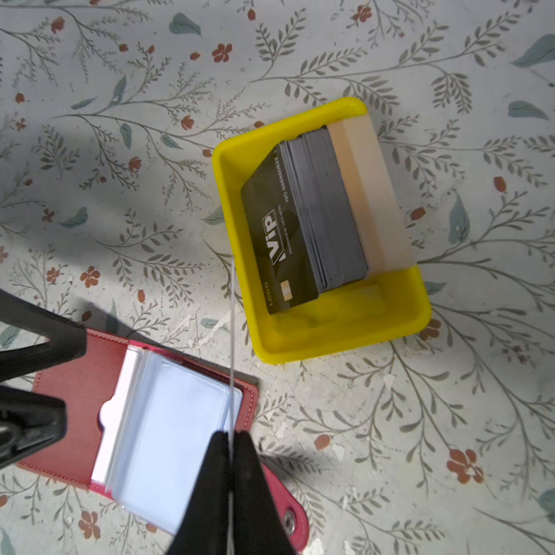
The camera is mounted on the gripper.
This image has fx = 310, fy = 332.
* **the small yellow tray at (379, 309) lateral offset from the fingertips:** Right 90 mm.
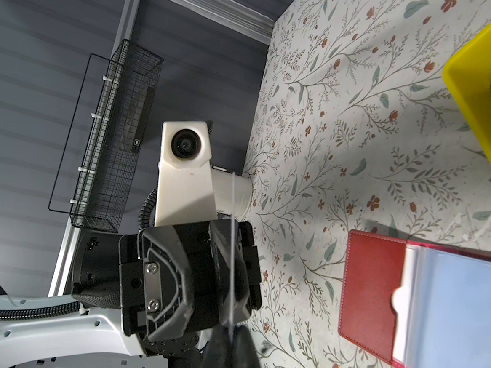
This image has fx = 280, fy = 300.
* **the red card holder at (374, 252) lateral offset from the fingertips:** Right 135 mm.
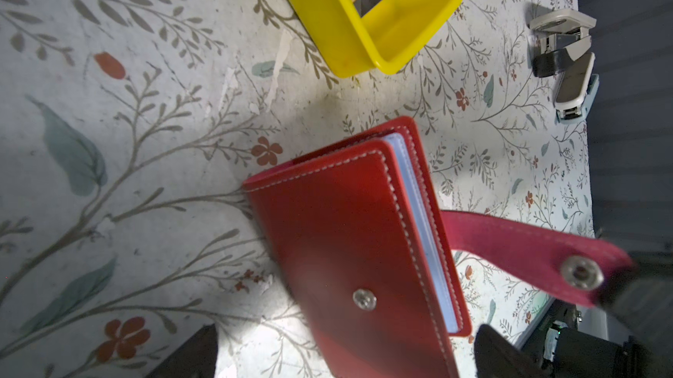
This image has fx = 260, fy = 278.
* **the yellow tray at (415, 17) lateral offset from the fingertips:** Right 43 mm.
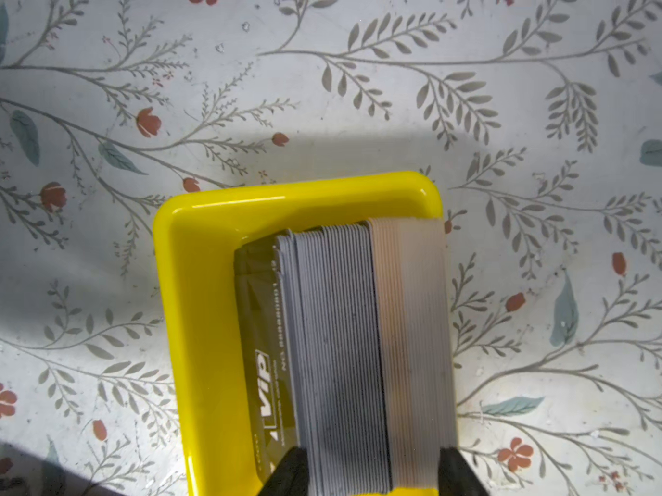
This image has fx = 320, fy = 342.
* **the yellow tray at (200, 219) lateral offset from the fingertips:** Left 58 mm.
